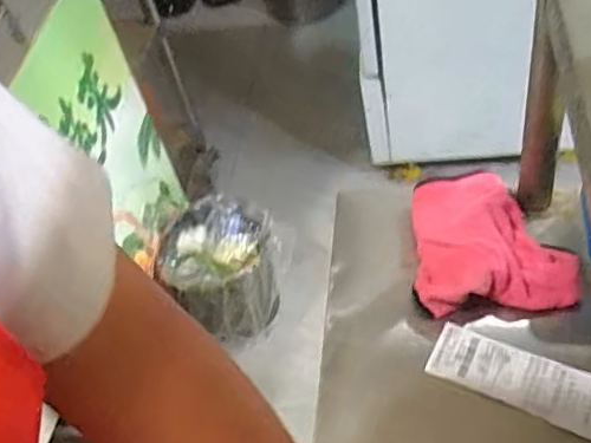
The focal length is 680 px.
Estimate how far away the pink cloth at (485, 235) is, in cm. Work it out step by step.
Endpoints: (416, 259), (580, 260)
True size ≈ 16.8 cm
Size in the image = √((580 − 416)² + (260 − 259)²) = 164 px
Depth = focal length × true size ÷ size in the image = 680 × 16.8 ÷ 164 = 69.7 cm
